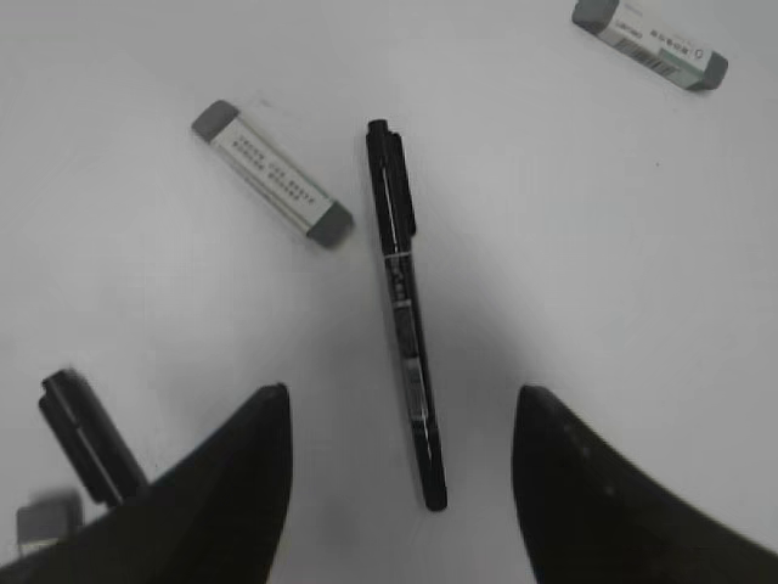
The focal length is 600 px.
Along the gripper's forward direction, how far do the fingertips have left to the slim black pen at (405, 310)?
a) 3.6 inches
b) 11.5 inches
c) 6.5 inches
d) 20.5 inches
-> a)
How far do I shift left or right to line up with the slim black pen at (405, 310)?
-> 0.1 inches to the right
